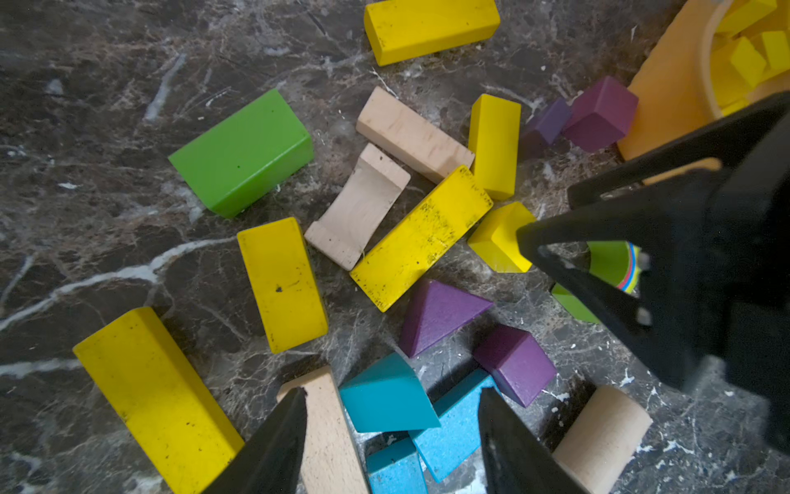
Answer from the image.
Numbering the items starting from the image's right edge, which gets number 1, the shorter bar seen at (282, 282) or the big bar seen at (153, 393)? The shorter bar.
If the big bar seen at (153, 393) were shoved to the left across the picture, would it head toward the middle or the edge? The edge.
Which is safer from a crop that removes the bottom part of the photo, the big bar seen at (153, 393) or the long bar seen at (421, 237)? The long bar.
